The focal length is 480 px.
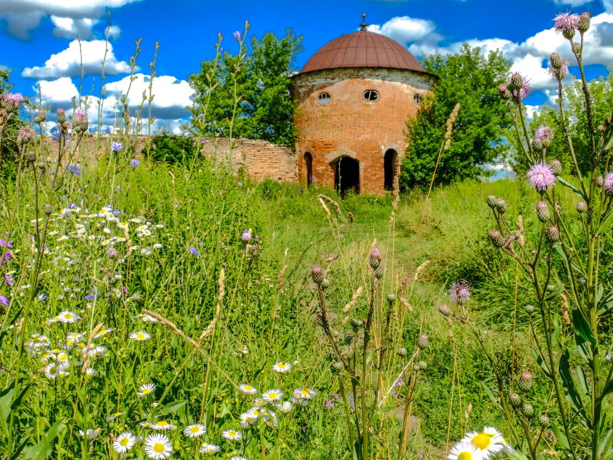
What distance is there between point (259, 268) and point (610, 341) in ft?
9.47

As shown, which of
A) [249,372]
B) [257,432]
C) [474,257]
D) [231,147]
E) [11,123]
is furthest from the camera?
[474,257]

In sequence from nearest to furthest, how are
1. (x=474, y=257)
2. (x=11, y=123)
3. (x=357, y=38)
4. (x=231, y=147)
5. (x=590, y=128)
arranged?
1. (x=590, y=128)
2. (x=11, y=123)
3. (x=231, y=147)
4. (x=474, y=257)
5. (x=357, y=38)

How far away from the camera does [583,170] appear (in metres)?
20.2

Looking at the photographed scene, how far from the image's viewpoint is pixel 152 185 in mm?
5986

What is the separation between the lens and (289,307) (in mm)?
3863

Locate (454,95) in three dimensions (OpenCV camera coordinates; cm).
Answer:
(557, -505, 1820)

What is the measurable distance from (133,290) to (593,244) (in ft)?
9.16

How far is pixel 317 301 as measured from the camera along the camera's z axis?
422 cm

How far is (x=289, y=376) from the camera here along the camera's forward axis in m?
2.28

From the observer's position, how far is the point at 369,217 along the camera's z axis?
564 inches

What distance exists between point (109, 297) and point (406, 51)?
2052 centimetres

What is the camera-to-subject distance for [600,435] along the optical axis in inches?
51.7

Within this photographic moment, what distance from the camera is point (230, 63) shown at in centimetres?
2089

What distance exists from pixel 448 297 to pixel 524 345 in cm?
127

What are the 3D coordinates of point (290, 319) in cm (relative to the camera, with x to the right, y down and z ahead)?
(-13, 69, 374)

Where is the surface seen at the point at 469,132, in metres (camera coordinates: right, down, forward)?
(6.19, -3.72, 18.35)

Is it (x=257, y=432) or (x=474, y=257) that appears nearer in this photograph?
(x=257, y=432)

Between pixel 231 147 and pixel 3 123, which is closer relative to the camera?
pixel 3 123

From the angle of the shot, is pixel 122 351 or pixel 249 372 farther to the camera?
pixel 249 372

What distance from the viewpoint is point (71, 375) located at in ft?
5.26

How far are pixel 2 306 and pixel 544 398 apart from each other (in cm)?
307

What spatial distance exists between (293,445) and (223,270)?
2.56ft
